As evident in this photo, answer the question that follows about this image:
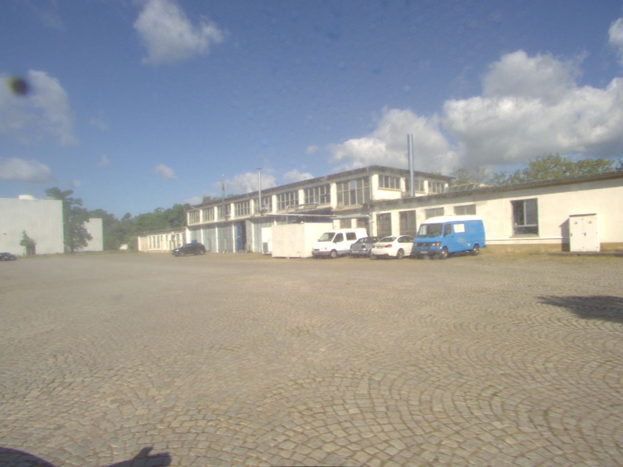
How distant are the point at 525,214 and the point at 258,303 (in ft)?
79.0

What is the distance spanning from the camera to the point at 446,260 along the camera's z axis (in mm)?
20568

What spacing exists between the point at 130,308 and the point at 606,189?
23971mm

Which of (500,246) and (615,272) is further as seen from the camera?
(500,246)

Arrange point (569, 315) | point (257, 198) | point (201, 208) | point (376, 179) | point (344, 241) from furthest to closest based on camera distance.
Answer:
point (201, 208), point (257, 198), point (376, 179), point (344, 241), point (569, 315)

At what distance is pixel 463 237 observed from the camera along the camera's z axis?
22.7 metres

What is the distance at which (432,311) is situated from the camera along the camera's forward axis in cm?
767

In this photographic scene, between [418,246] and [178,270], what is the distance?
13650 millimetres

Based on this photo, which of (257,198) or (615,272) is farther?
(257,198)

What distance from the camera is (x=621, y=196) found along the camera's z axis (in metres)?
20.5

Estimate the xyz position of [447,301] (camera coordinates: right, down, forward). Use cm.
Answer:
(310, 149, 872)

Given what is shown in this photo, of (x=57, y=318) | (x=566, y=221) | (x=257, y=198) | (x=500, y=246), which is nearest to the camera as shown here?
(x=57, y=318)

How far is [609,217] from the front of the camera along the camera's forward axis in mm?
20881

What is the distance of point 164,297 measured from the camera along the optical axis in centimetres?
1023

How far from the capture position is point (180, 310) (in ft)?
26.7

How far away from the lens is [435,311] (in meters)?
7.62

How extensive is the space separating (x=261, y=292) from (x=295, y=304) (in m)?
2.47

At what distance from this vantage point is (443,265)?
679 inches

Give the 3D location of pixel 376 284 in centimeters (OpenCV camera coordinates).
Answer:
(197, 147, 1153)

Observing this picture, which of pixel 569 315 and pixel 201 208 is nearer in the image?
pixel 569 315

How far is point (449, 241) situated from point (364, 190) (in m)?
14.1

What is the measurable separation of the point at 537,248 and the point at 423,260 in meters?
7.74

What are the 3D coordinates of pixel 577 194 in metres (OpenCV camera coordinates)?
(15.19, -2.13, 22.00)
